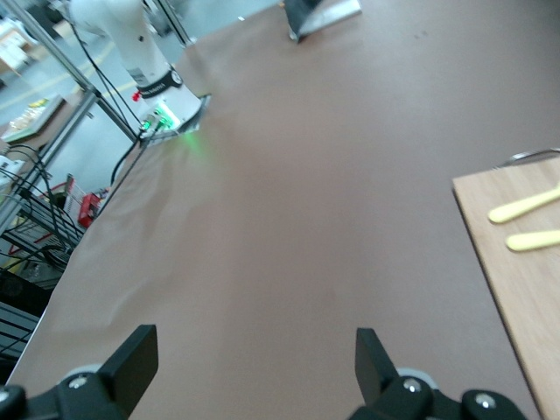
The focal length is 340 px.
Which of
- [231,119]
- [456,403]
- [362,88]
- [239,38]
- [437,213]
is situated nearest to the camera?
[456,403]

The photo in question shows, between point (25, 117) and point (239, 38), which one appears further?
point (25, 117)

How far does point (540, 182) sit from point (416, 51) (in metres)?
0.487

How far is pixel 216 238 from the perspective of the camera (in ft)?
2.228

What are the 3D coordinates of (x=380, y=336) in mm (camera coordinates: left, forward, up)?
(-129, 445, -165)

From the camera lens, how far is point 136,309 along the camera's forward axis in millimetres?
643

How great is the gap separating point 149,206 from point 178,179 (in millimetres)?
100

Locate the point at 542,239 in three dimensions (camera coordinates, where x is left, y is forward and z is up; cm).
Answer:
(-32.8, 42.4, -3.5)

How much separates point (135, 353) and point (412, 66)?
0.846 meters

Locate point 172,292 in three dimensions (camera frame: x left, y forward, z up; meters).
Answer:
(0.205, 0.632, -0.152)

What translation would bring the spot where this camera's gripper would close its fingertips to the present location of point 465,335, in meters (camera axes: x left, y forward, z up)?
(-0.233, 0.243, -0.090)

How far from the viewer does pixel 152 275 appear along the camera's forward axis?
68.5cm

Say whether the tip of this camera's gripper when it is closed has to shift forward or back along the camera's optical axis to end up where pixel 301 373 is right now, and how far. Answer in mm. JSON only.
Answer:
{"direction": "forward", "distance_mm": 291}

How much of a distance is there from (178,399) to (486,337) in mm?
427

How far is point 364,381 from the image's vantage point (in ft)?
0.436

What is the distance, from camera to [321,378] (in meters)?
0.440

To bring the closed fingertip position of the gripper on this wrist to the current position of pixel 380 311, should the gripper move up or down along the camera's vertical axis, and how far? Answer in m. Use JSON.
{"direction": "down", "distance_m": 0.077}

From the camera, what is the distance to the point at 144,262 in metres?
0.718

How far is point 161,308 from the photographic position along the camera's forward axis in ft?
2.037

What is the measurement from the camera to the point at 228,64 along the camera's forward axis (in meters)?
1.212

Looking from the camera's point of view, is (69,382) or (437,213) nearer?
(69,382)

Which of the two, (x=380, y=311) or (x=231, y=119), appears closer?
(x=380, y=311)

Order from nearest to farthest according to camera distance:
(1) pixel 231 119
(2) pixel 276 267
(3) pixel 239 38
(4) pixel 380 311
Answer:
(4) pixel 380 311 → (2) pixel 276 267 → (1) pixel 231 119 → (3) pixel 239 38

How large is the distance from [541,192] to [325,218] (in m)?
0.319

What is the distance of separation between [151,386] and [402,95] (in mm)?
732

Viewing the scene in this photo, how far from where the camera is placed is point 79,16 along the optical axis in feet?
2.773

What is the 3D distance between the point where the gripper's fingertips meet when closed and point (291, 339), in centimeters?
34.9
